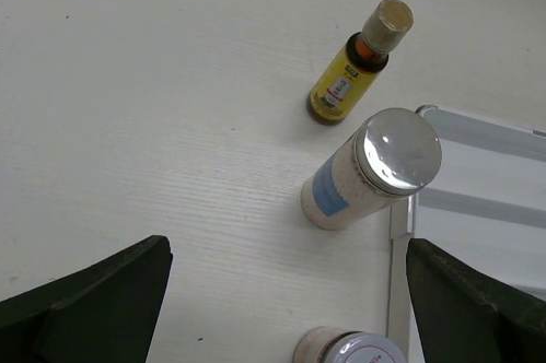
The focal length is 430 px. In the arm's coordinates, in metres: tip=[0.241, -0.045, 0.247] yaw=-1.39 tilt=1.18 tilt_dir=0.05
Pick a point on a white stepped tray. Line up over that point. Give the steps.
White stepped tray: at (532, 206)
Going straight down, the gripper lands at: (213, 290)
Offset right in the image ≈ 0.341 m
Offset up in the image ≈ 0.098 m
Image right, in the arm's axes = (cos(yaw), sin(yaw)) = (cos(-1.39), sin(-1.39)) = (0.180, -0.984)
Image up, in the arm's axes = (-sin(yaw), cos(yaw)) = (0.984, 0.180)
Move = offset right × image right + offset up × image up = 0.341 × (0.180, -0.984) + 0.098 × (0.984, 0.180) = (0.158, -0.318) m
Goal = tip + move = (0.241, -0.045) + (0.158, -0.318) = (0.399, -0.363) m
Length of the move = √(0.158² + (-0.318)²) = 0.355 m
Lined up before the move (within 0.02 m)? 0.355 ≥ 0.02, so no
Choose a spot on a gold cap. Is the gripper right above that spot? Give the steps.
Gold cap: at (391, 20)
Going straight down, the gripper lands at: (213, 290)
Offset right in the image ≈ 0.094 m
Offset up in the image ≈ 0.175 m
Image right, in the arm's axes = (cos(yaw), sin(yaw)) = (cos(-1.39), sin(-1.39)) = (0.180, -0.984)
Image up, in the arm's axes = (-sin(yaw), cos(yaw)) = (0.984, 0.180)
Move = offset right × image right + offset up × image up = 0.094 × (0.180, -0.984) + 0.175 × (0.984, 0.180) = (0.189, -0.061) m
Goal = tip + move = (0.241, -0.045) + (0.189, -0.061) = (0.430, -0.106) m
Length of the move = √(0.189² + (-0.061)²) = 0.199 m
Lined up (within 0.02 m)? 0.199 ≥ 0.02, so no
